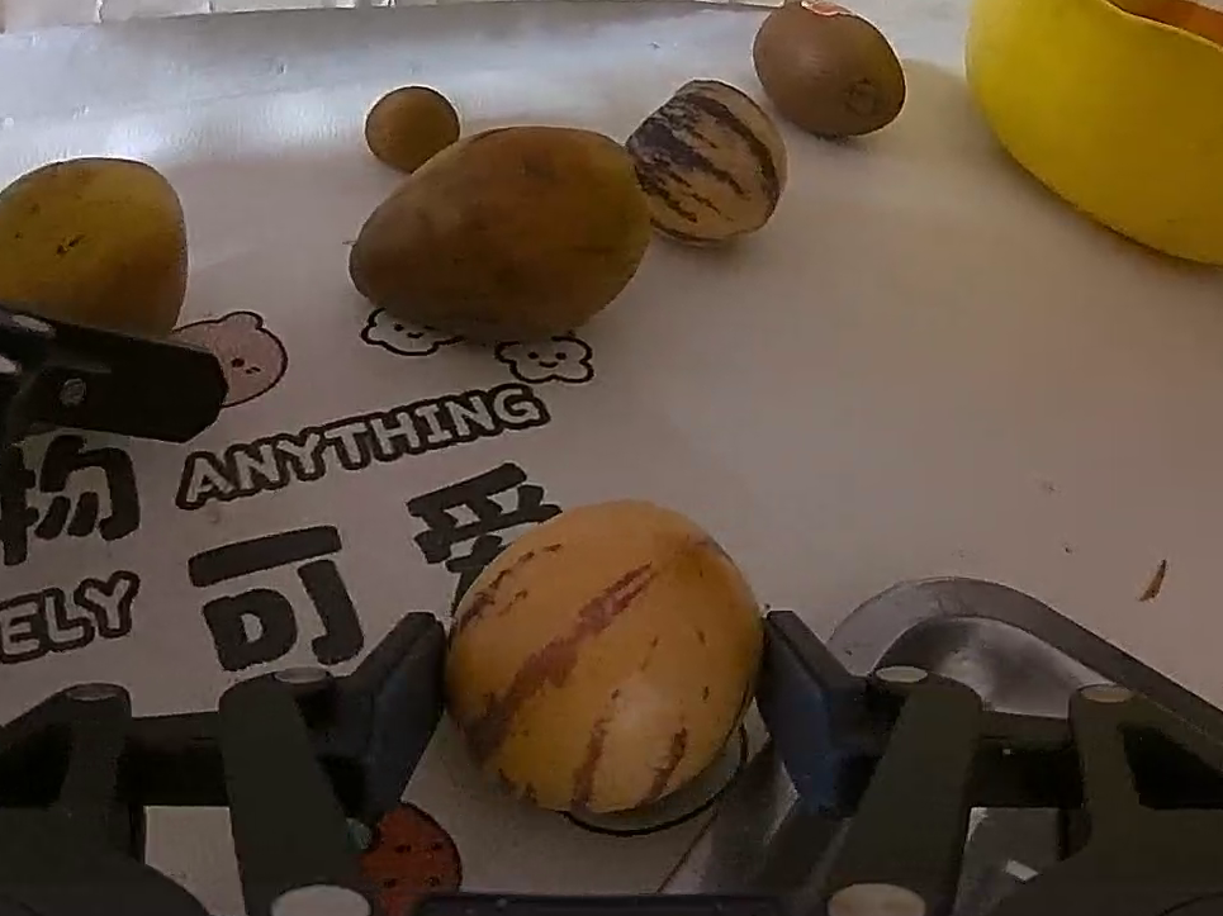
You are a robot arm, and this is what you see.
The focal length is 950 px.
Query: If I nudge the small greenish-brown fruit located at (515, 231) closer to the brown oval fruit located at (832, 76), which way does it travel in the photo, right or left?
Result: right
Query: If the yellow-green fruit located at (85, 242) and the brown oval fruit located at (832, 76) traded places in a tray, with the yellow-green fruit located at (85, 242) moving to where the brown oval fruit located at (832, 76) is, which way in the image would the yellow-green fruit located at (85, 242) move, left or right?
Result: right
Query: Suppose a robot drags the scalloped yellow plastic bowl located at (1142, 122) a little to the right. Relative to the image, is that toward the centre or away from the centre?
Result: away from the centre
